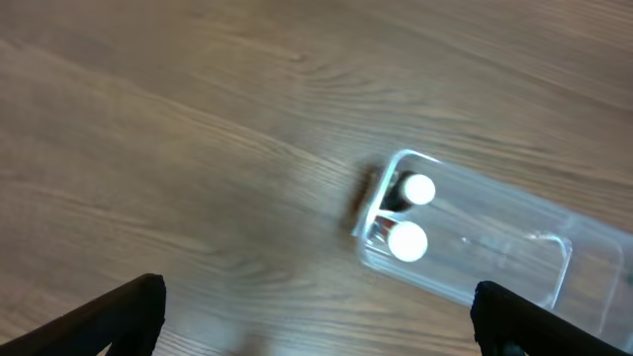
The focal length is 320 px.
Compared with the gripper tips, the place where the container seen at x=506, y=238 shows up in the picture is higher.
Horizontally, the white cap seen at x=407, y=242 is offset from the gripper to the right.
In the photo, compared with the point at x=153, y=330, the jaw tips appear higher.
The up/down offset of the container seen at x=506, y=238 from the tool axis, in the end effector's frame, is 199 mm down.
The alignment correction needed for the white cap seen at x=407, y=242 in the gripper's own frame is 83 mm right and 109 mm down.
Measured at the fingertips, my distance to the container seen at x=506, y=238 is 441 mm.
